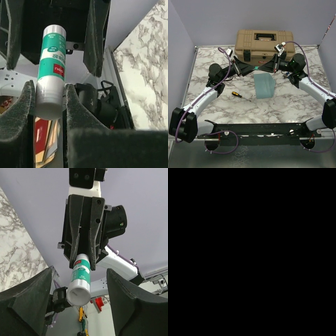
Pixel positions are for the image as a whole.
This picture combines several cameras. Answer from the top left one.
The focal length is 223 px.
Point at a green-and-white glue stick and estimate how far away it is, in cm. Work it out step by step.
Pixel: (52, 63)
Endpoints: (38, 71), (65, 73)
Span in the image = √((65 − 38)² + (73 − 71)²) = 27 px
Physical span ≈ 1.8 cm
Distance = focal length × physical span ÷ span in the image = 223 × 1.8 ÷ 27 = 14.9 cm
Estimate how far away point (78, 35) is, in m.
0.235
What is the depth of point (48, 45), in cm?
16.7
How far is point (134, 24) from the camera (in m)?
0.771
